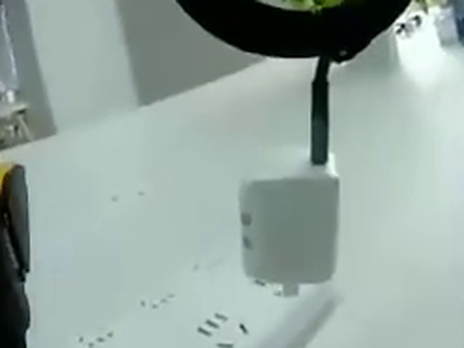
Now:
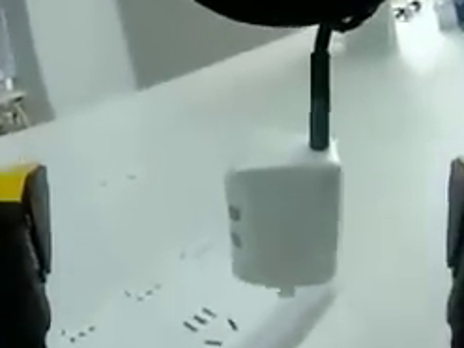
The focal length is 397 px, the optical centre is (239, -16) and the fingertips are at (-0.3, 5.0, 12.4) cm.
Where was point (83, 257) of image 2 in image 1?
[95, 269]
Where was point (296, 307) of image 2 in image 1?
[303, 315]
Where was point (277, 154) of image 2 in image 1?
[283, 167]
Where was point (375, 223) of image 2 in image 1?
[377, 234]
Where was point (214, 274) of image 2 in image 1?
[225, 284]
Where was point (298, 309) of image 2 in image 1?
[305, 317]
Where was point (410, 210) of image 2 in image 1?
[412, 221]
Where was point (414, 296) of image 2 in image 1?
[417, 301]
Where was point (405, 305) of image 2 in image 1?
[408, 309]
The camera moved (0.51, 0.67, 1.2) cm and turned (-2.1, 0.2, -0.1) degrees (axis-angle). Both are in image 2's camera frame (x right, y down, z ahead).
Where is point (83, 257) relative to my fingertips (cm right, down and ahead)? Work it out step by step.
Match in image 1: (95, 269)
Lens distortion: too large to triangulate
Estimated depth ≈ 24.2 cm
Right of the camera ≈ -12.3 cm
Down from the camera ≈ 21.6 cm
Offset = (right, down, depth) - fingertips = (-12.3, 21.6, 24.2) - (-0.3, 5.0, 12.4) = (-12.0, 16.6, 11.8) cm
Between the fingers? no
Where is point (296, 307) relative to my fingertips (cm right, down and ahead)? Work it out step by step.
Match in image 1: (303, 315)
Lens distortion: too large to triangulate
Estimated depth ≈ 15.8 cm
Right of the camera ≈ 3.1 cm
Down from the camera ≈ 17.2 cm
Offset = (right, down, depth) - fingertips = (3.1, 17.2, 15.8) - (-0.3, 5.0, 12.4) = (3.4, 12.2, 3.4) cm
Between the fingers? no
